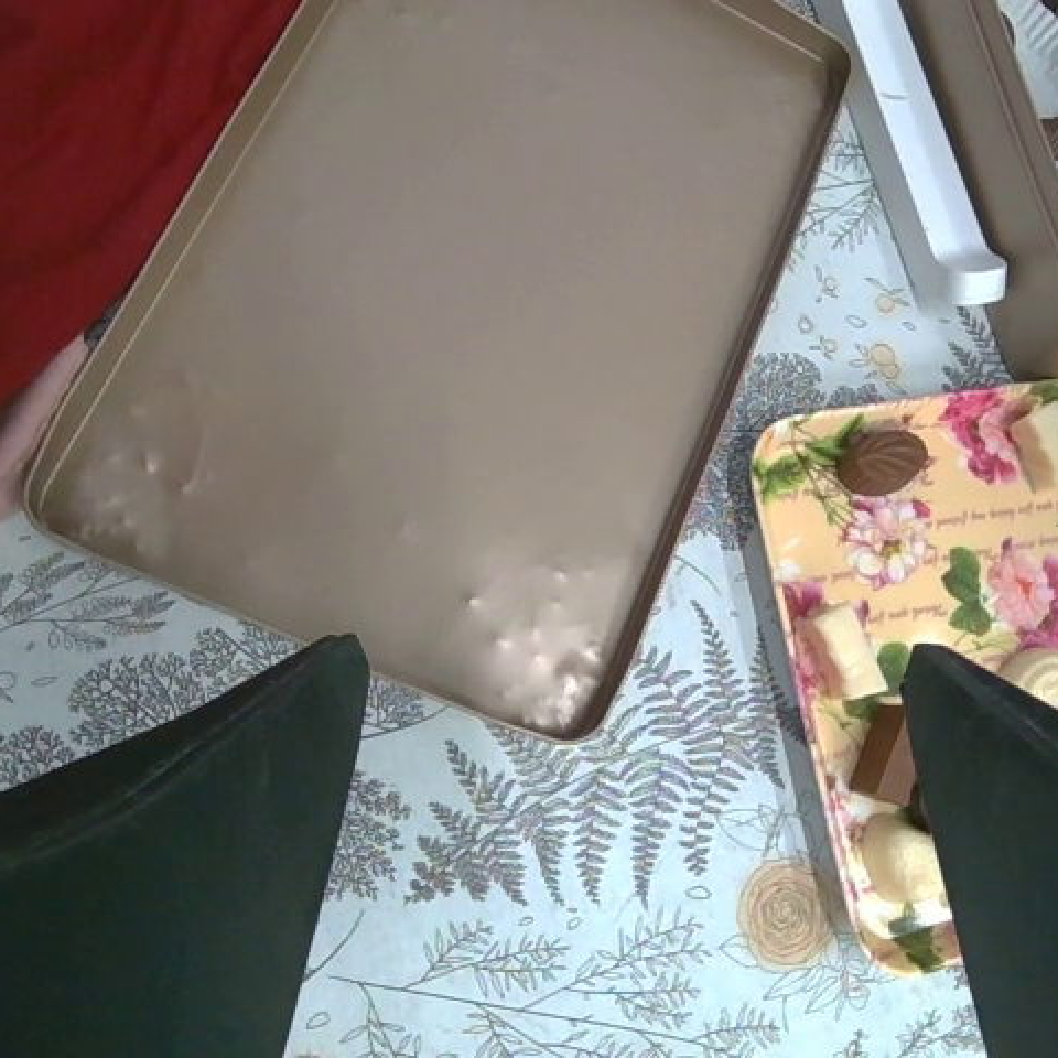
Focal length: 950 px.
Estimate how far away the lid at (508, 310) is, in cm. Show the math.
True size ≈ 20.9 cm
Edges: (195, 182), (729, 401)
Size in pixels = √((729 - 195)² + (401 - 182)²) = 577 px
Distance from the camera = focal length · true size / size in pixels = 950 · 20.9 / 577 = 34.4 cm
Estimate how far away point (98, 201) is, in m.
0.314
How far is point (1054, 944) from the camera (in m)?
0.096
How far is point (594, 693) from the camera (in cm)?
34.3
